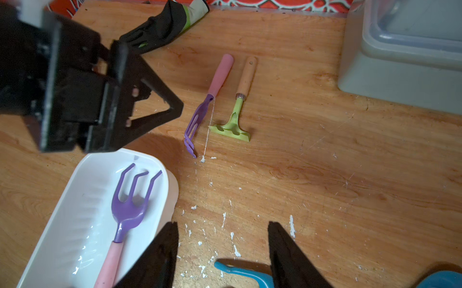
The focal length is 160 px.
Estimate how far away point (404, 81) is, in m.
0.23
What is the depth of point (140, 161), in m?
0.30
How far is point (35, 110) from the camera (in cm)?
9.1
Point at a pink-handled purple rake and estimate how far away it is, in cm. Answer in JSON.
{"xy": [227, 62], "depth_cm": 33.8}
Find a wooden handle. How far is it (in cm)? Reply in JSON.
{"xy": [251, 63], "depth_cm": 32.9}
